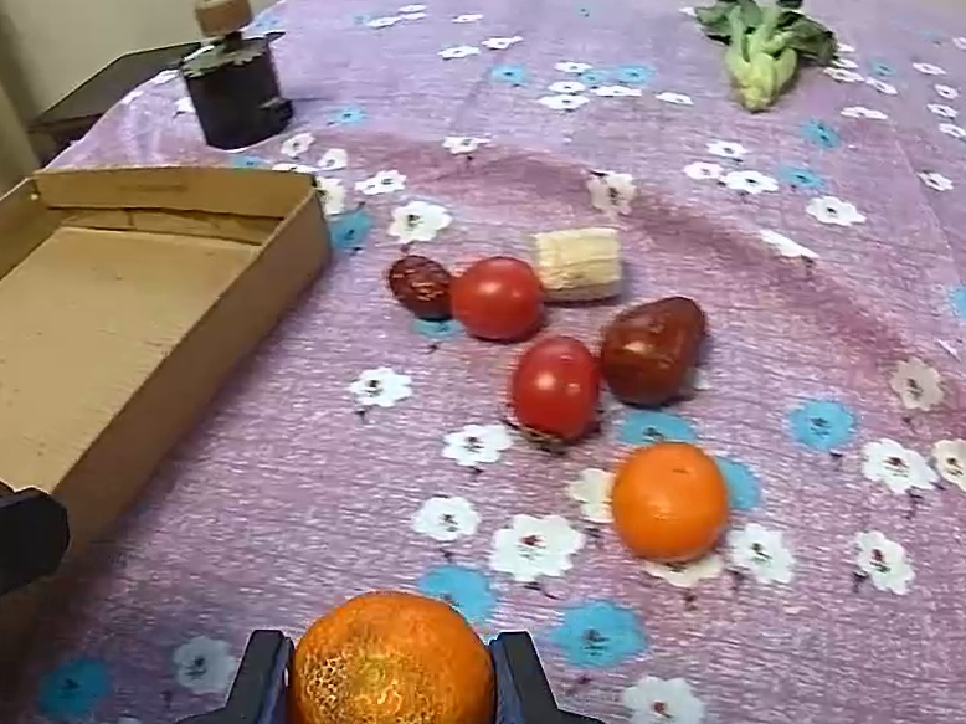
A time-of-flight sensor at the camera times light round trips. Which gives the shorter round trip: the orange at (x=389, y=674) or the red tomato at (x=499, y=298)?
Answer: the orange
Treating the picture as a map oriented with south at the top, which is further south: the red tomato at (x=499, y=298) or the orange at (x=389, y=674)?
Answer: the red tomato
